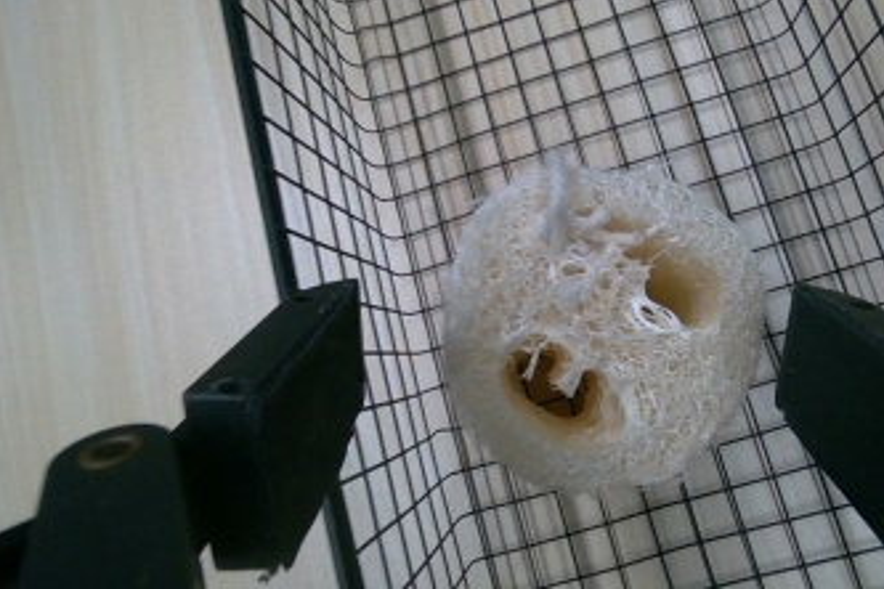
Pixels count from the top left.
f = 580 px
The pale round loofah sponge at <603, 285> is roughly 6 centimetres across.
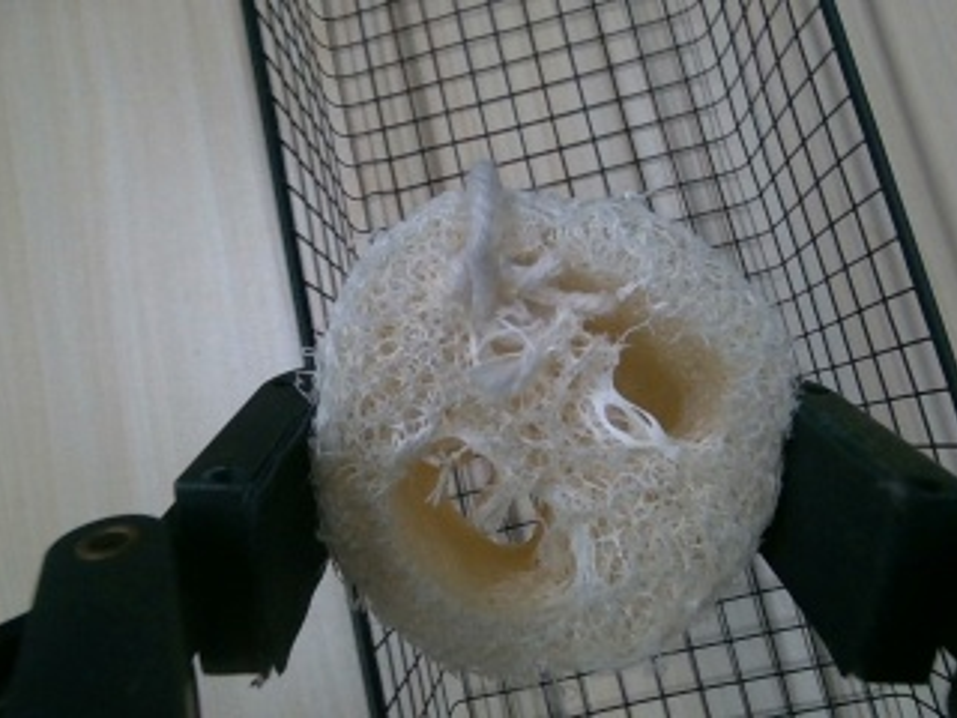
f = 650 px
The pale loofah sponge at <557, 396> is roughly 5 centimetres across.
